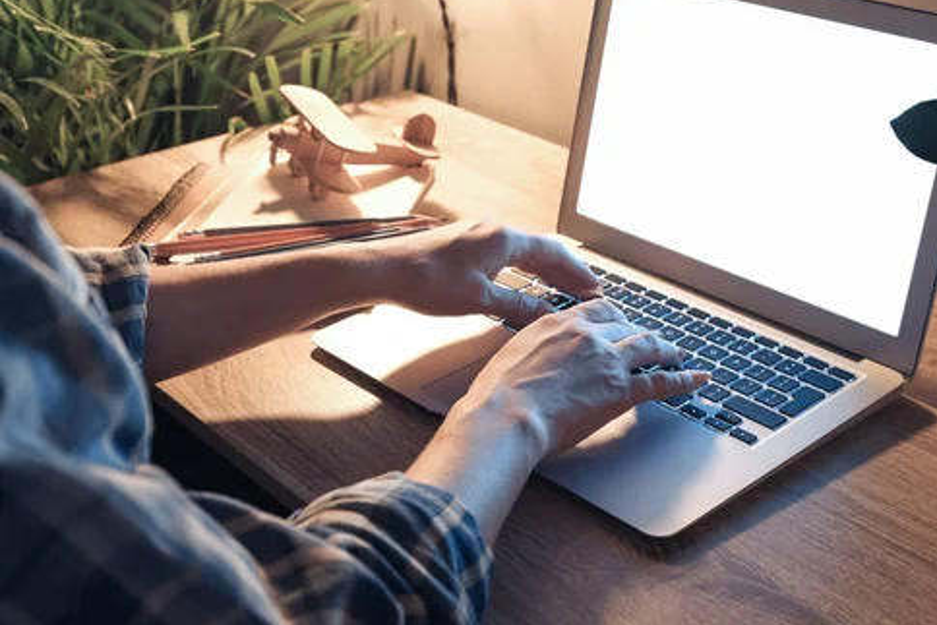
Work out how far the cable at 442,16 is from the camera's viewpoint.
approx. 1.8 meters

Guess how far the shirt cuff at 421,535 is from the lens.
approx. 1.0 meters

Straight-line distance, the wooden toy airplane at 343,144 to the laptop at 732,225?
approx. 0.3 meters

How much distance separates the camera from the laptop keyboard at 721,351?
approx. 1.3 meters

Find the depth of the wooden toy airplane at 343,144.
approx. 1.4 meters

So how far away from us is the surface at 453,314 in this picture?
approx. 1.3 meters

